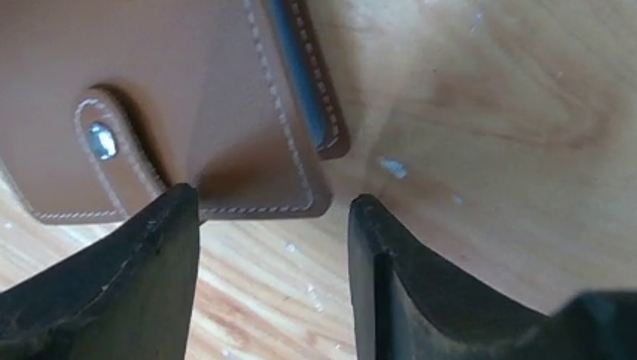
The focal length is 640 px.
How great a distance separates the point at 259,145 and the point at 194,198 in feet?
0.06

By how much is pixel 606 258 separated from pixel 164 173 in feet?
0.33

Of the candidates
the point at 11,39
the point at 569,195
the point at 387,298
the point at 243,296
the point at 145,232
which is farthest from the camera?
the point at 243,296

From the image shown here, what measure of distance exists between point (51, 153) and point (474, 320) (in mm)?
130

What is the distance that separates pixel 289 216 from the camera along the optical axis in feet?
0.47

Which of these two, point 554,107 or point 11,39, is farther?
point 11,39

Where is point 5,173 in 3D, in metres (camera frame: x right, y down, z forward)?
(-0.090, -0.002, 0.181)

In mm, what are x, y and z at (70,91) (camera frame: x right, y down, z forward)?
(-61, -22, 153)

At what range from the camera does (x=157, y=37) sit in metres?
0.14

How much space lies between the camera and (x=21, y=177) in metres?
0.18

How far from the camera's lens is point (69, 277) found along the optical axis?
0.298 feet

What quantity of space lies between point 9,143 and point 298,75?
92 millimetres

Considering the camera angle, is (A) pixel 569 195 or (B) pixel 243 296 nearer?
(A) pixel 569 195

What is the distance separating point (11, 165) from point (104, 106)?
0.05 m

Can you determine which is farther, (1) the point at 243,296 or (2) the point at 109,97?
(1) the point at 243,296

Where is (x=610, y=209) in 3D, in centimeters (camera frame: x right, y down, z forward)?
(5.8, 0.5, 13.0)

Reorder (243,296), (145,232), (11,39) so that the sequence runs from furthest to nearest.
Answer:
(243,296) > (11,39) > (145,232)

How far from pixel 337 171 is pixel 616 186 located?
0.06m

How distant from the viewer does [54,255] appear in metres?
0.22

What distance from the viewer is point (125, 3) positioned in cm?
13.5

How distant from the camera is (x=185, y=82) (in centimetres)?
13.7

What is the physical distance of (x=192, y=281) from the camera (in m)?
0.14

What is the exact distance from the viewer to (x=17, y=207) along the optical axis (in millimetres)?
218
